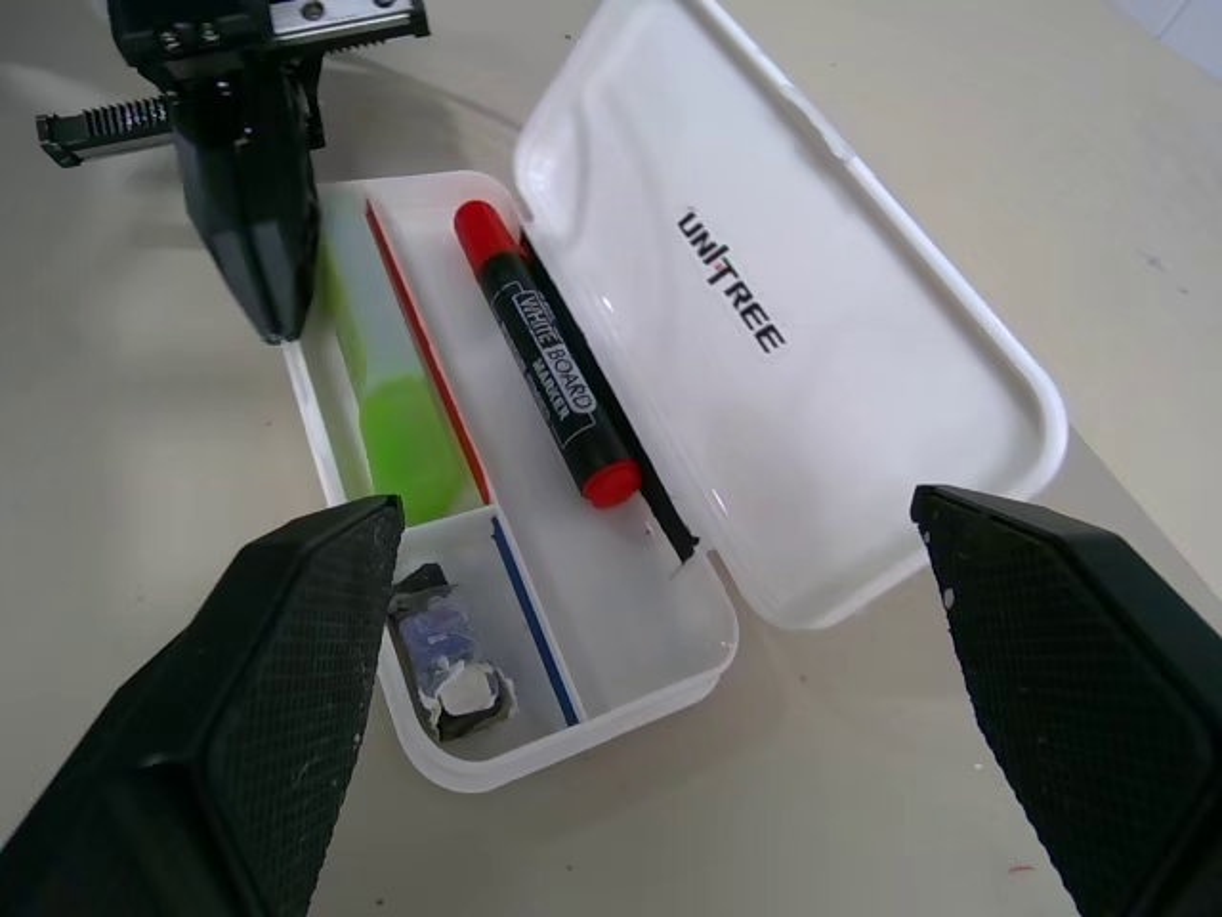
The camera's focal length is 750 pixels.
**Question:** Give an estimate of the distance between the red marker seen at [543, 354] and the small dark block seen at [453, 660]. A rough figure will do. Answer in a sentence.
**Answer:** A straight line from the red marker seen at [543, 354] to the small dark block seen at [453, 660] would be 0.09 meters long.

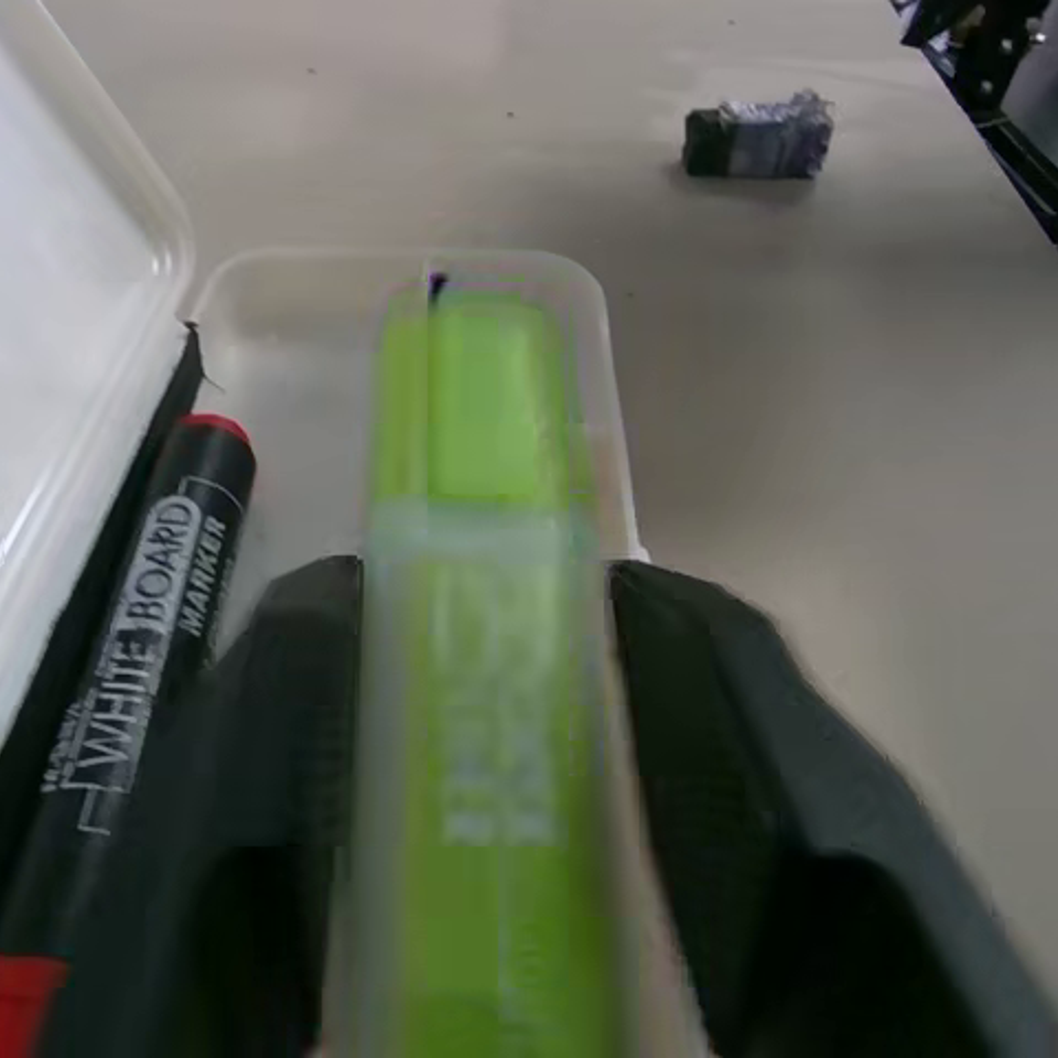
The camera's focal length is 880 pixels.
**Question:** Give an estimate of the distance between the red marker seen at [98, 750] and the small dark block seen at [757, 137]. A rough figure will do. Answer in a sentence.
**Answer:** A straight line from the red marker seen at [98, 750] to the small dark block seen at [757, 137] would be 0.24 meters long.

